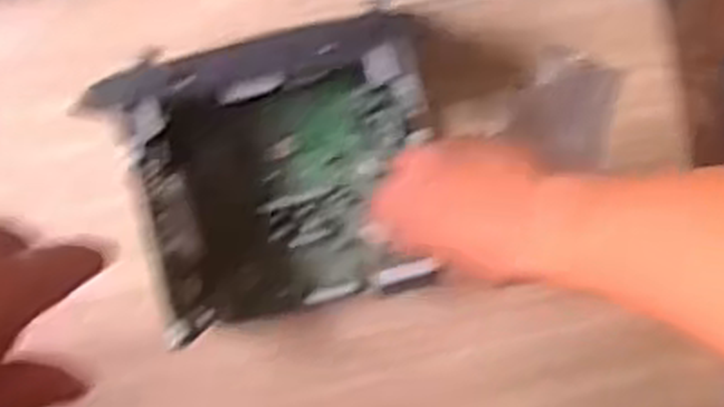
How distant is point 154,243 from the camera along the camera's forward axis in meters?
0.655

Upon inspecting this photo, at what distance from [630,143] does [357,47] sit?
0.227m

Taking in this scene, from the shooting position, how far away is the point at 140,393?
701 millimetres

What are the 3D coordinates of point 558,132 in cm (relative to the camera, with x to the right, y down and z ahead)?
(14.1, -5.1, 73.7)

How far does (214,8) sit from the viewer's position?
73.3 cm

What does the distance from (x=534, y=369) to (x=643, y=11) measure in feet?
0.886

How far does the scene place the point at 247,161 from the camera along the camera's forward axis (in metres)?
0.702

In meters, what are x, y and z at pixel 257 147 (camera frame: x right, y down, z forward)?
(-0.068, -0.038, 0.701)

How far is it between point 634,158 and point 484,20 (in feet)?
0.483

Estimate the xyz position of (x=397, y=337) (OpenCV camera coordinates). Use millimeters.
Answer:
(26, 93, 732)

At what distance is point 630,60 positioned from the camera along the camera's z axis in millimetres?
737

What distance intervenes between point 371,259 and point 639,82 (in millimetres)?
231

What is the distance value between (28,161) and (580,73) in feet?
1.242

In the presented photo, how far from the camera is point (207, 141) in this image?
0.689 meters

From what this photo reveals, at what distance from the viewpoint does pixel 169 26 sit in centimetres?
72.4

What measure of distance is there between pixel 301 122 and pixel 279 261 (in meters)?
0.096

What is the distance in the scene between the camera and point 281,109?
0.698 metres

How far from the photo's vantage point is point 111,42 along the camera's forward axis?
71.2cm
